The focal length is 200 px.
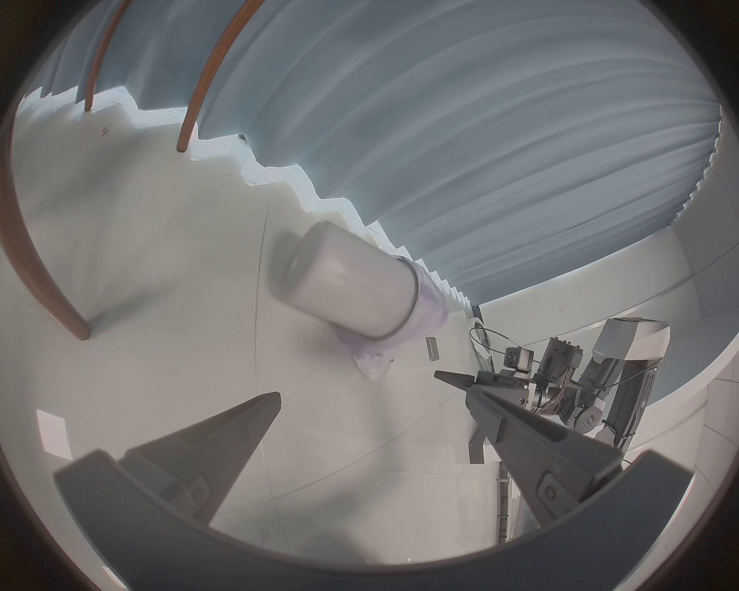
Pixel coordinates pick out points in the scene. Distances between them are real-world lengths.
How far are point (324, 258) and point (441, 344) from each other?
92.4cm

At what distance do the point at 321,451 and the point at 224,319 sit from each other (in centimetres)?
34.8

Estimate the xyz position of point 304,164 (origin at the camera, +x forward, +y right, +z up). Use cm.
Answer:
(55.3, -21.0, 42.3)

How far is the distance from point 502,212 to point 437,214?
0.30 metres

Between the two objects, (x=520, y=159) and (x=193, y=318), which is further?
(x=520, y=159)

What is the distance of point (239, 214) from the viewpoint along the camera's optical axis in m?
0.41

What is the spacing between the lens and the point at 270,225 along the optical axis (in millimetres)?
476

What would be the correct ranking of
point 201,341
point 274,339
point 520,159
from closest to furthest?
point 201,341
point 274,339
point 520,159

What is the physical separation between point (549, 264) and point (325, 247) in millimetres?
1679

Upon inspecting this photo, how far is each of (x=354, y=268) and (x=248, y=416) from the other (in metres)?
0.30

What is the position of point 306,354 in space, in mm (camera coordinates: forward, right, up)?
(438, -147, -136)

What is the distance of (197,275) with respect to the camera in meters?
0.31

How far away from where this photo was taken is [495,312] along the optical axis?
1826mm

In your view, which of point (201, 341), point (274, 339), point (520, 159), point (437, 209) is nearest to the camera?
point (201, 341)

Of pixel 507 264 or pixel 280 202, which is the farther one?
pixel 507 264

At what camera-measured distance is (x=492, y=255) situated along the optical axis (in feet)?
3.46

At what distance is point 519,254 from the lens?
1.04m

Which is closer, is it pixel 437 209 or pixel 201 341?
pixel 201 341

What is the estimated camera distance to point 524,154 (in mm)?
464

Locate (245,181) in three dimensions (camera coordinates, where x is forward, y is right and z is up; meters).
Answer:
(0.446, -0.342, 0.316)

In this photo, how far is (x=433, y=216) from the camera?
2.585 ft

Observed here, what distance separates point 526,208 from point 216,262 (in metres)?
1.12

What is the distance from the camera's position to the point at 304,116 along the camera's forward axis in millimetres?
357
